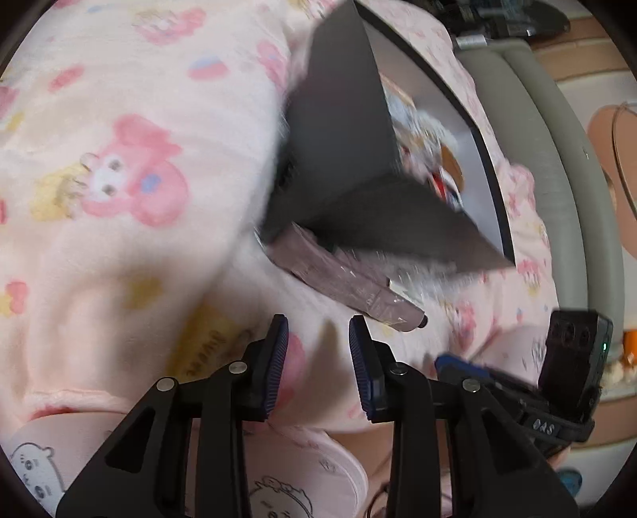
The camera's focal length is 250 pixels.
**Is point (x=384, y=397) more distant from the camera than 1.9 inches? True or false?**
True.

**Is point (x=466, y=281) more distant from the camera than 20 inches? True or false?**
False.

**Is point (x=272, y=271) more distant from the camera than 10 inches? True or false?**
False.

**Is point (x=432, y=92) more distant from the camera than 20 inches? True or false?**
False.

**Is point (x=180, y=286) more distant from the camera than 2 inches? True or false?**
True.

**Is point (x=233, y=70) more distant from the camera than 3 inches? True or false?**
True.

